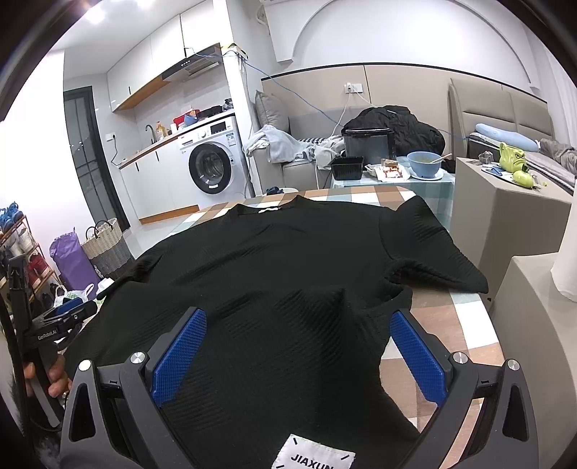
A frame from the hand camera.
From where the picture was taken, pixel (272, 254) is about 42.8 centimetres away.
Pixel (394, 237) lies at roughly 36.9 centimetres from the camera.
The picture puts pixel (459, 208) at a depth of 72.6 centimetres.
Of pixel (273, 134) and pixel (282, 393), the camera is farther from pixel (273, 134).
The picture puts pixel (370, 394) at a depth of 17.0 centimetres.
From the lens, pixel (381, 261) is about 33.5 centimetres away.
